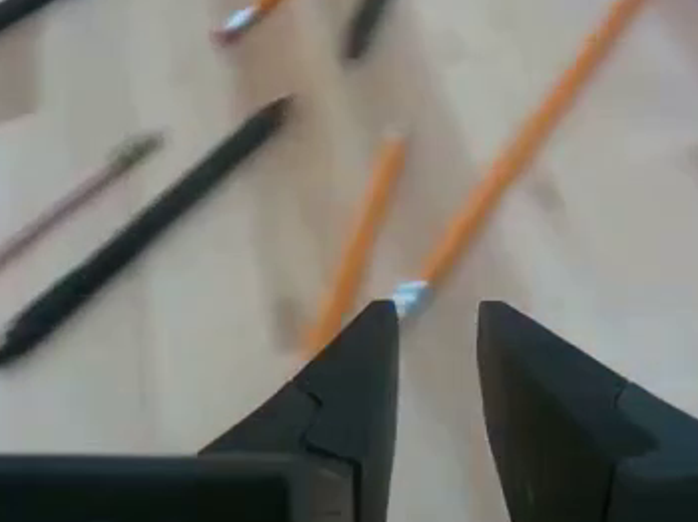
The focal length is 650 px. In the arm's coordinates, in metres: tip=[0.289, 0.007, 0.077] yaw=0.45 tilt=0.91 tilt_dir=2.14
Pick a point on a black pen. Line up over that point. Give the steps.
Black pen: pixel (64, 297)
Where the gripper would land: (462, 443)
Error right in the picture ~ -0.136 m
Error up in the picture ~ 0.052 m
Picture right, in the arm's axes = (cos(yaw), sin(yaw)) = (cos(0.45), sin(0.45)) = (0.900, 0.435)
Picture up, in the arm's axes = (-sin(yaw), cos(yaw)) = (-0.435, 0.900)
Move = error right * picture right + error up * picture up = -0.136 * (0.900, 0.435) + 0.052 * (-0.435, 0.900) = (-0.145, -0.012) m
Goal = tip + move = (0.289, 0.007) + (-0.145, -0.012) = (0.144, -0.005) m
Length of the move = sqrt((-0.145)**2 + (-0.012)**2) = 0.145 m
Already lined up (within 0.02 m)? 0.145 >= 0.02, so no
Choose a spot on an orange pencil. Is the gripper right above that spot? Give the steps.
Orange pencil: pixel (517, 156)
Where the gripper would land: (462, 443)
Error right in the picture ~ 0.025 m
Error up in the picture ~ 0.099 m
Picture right, in the arm's axes = (cos(yaw), sin(yaw)) = (cos(0.45), sin(0.45)) = (0.900, 0.435)
Picture up, in the arm's axes = (-sin(yaw), cos(yaw)) = (-0.435, 0.900)
Move = error right * picture right + error up * picture up = 0.025 * (0.900, 0.435) + 0.099 * (-0.435, 0.900) = (-0.021, 0.100) m
Goal = tip + move = (0.289, 0.007) + (-0.021, 0.100) = (0.268, 0.107) m
Length of the move = sqrt((-0.021)**2 + 0.100**2) = 0.102 m
Lined up (within 0.02 m)? 0.102 >= 0.02, so no
